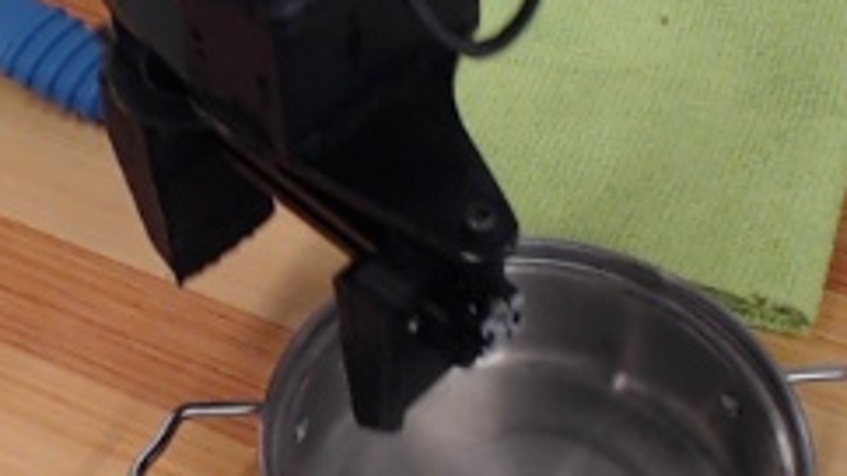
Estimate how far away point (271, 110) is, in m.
0.351
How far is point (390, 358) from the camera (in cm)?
36.5
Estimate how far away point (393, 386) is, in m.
0.374
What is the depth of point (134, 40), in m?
0.394
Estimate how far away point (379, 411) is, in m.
0.386
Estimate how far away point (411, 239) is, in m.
0.356
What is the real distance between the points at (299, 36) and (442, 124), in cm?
3.4
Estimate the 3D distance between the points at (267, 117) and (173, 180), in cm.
5.8
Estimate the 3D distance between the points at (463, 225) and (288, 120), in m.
0.034
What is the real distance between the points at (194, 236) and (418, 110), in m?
0.078
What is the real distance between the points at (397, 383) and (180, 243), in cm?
6.6
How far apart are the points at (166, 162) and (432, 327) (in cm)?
6.7
